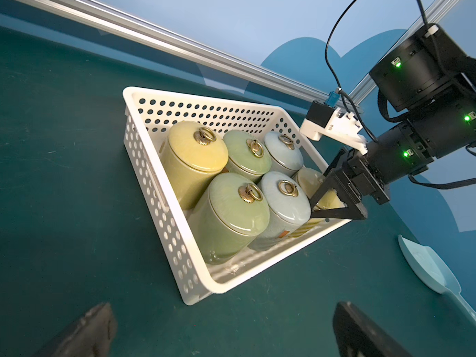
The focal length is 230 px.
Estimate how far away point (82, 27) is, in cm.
39.5
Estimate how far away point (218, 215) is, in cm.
23.3
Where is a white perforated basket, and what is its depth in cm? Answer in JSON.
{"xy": [156, 108], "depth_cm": 32.4}
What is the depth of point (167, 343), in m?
0.220
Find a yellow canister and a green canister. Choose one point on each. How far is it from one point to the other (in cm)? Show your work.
Yellow canister: pixel (192, 150), depth: about 25.9 cm
Green canister: pixel (229, 217), depth: about 23.3 cm
Difference across the image: about 7.7 cm
Depth difference = 25.9 - 23.3 = 2.6 cm
Straight-line distance = sqrt(difference across the image^2 + depth difference^2) = sqrt(7.7^2 + 2.6^2) = 8.1 cm
